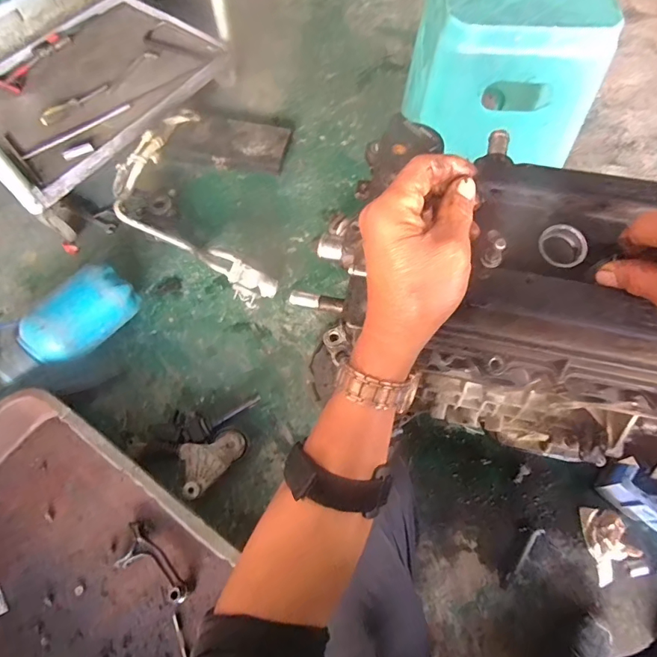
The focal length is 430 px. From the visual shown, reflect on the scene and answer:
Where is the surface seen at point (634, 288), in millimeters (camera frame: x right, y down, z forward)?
(206, -27, 282)

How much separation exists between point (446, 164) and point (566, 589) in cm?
77.9

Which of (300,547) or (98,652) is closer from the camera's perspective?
(300,547)

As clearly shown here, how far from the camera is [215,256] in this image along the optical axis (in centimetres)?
94.4

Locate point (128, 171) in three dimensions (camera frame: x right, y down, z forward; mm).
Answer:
(-456, -358, 1011)

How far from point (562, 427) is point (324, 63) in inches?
49.11

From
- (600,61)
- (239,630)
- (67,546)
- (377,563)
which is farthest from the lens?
(67,546)

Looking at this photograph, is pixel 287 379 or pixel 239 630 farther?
pixel 287 379

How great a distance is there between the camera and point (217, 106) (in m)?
1.24

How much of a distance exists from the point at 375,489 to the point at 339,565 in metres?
0.05

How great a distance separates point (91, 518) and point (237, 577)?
663 mm

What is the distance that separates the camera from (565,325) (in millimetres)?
312

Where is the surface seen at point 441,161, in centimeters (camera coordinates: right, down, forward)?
(7.0, -10.3, 26.5)

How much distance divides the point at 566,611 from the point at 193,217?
112.1cm

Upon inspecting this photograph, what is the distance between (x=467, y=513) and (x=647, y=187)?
63.8 cm

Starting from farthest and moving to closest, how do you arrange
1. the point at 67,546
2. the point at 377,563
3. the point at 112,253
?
the point at 112,253, the point at 67,546, the point at 377,563

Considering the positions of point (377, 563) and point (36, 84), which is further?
point (36, 84)

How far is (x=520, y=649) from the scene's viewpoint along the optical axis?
67.4cm

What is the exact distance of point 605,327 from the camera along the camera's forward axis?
297 millimetres

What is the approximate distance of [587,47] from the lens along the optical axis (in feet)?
2.18

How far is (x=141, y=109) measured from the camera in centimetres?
108.9

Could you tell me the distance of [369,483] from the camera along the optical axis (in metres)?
0.28

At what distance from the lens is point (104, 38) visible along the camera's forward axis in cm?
119.8
